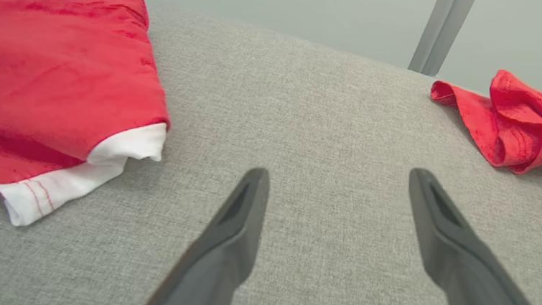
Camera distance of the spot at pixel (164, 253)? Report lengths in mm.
Approximately 183 mm.
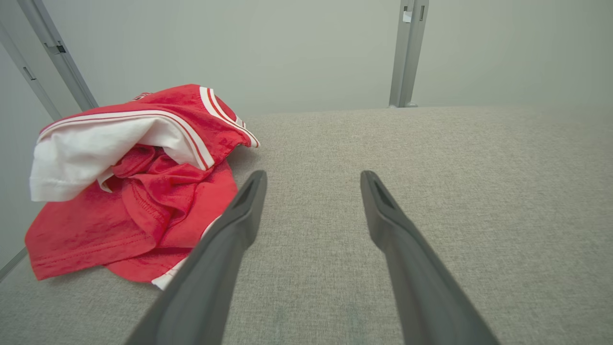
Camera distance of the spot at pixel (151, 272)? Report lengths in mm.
Approximately 177 mm.
